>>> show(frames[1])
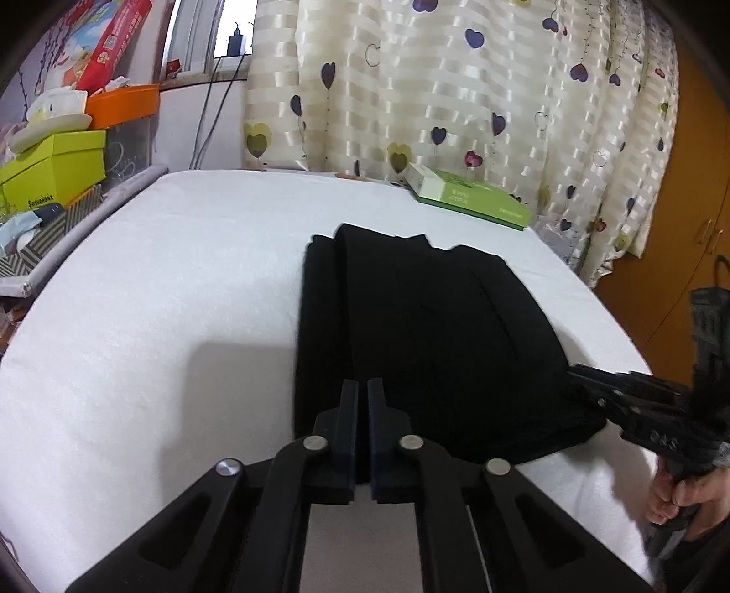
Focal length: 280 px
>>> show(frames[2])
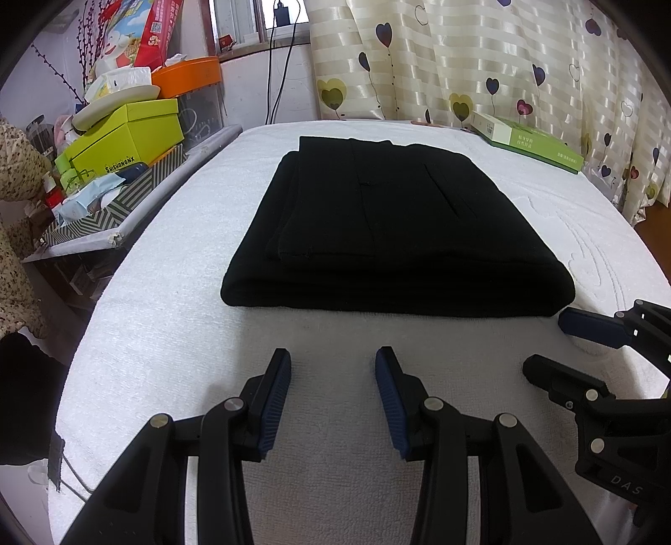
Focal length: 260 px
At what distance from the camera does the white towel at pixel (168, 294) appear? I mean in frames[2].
About 6.2 inches

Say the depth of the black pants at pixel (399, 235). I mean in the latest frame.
About 5.3 inches

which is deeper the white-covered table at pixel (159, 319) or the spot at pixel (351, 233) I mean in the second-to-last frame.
The spot at pixel (351, 233)

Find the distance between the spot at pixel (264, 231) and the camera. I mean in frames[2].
About 6.5 inches

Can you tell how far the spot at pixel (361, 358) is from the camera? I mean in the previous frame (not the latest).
About 6.2 inches

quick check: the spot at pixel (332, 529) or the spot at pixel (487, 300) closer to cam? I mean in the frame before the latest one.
The spot at pixel (332, 529)

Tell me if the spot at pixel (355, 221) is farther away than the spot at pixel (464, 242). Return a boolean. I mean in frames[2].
True

